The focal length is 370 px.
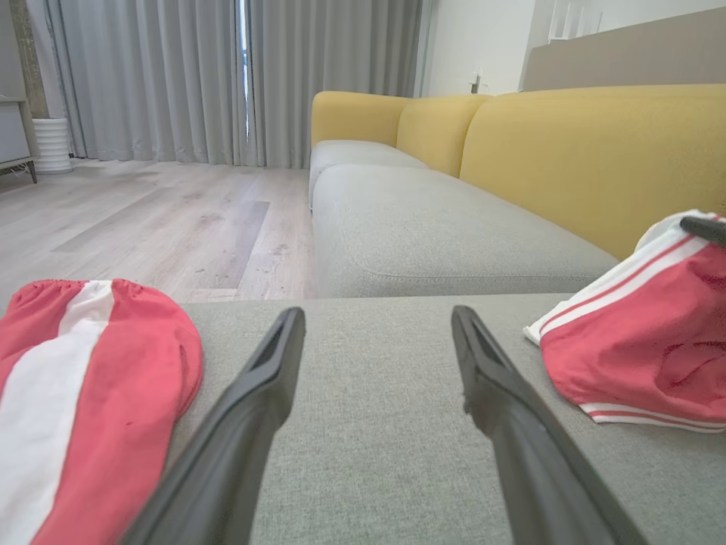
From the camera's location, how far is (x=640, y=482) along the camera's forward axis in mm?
192

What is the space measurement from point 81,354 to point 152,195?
234.2 cm

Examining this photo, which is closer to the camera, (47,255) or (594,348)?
(594,348)

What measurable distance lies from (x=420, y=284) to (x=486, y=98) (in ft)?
4.145

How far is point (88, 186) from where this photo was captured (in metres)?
2.321

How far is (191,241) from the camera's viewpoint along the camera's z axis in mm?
1577

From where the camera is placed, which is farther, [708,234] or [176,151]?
[176,151]

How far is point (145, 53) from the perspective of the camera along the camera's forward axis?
119.06 inches

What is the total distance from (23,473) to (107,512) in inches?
2.12

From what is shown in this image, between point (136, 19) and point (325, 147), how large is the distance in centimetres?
209.6

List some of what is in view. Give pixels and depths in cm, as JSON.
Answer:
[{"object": "garment", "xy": [648, 347], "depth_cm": 23.7}, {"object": "wooden floor", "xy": [119, 228], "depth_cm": 167.1}]

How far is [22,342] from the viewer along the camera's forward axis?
0.246 meters

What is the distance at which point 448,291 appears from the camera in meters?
0.585

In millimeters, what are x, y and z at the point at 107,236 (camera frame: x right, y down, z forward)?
(-1059, -149, 1553)

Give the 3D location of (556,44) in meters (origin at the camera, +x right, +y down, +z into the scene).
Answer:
(0.783, -0.922, 1.474)

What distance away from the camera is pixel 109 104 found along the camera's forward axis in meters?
3.104

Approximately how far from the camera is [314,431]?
0.216 metres
